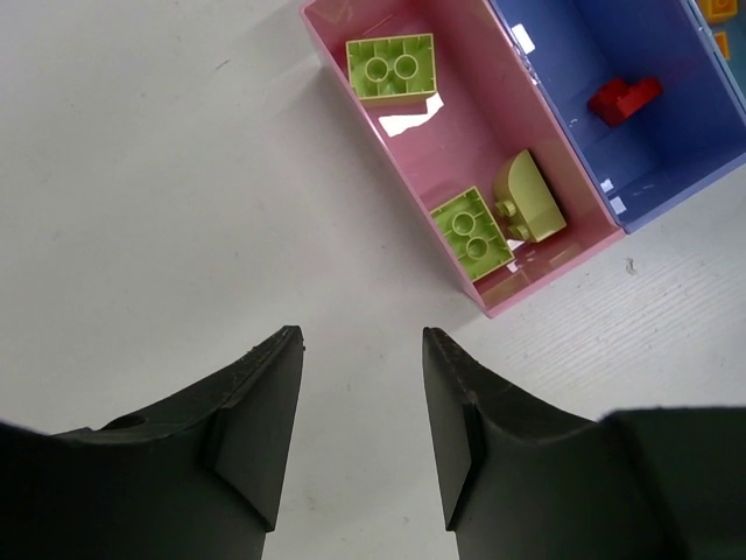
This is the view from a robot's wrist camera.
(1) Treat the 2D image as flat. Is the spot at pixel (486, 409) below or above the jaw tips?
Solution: below
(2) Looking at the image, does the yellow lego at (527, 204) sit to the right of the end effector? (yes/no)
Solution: yes
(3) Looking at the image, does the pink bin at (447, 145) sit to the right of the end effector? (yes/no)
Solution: yes
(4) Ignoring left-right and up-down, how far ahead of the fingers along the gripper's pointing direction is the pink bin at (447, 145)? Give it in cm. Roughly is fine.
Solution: approx. 16 cm
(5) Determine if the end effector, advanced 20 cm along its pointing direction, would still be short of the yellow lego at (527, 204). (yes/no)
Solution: no
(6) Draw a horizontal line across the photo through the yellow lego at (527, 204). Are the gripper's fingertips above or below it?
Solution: below
